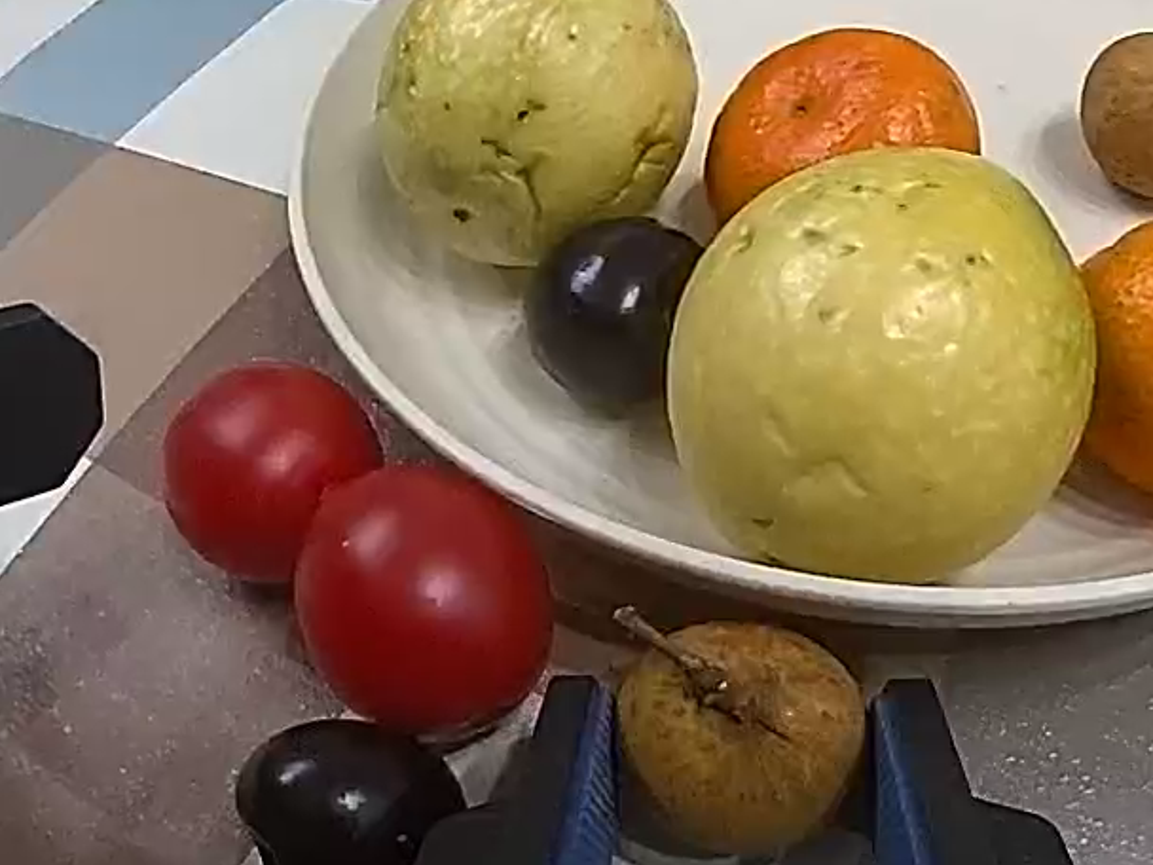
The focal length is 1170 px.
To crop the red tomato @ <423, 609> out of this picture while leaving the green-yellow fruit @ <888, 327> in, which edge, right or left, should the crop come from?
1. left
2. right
1
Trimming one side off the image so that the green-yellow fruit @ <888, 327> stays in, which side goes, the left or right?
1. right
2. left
2
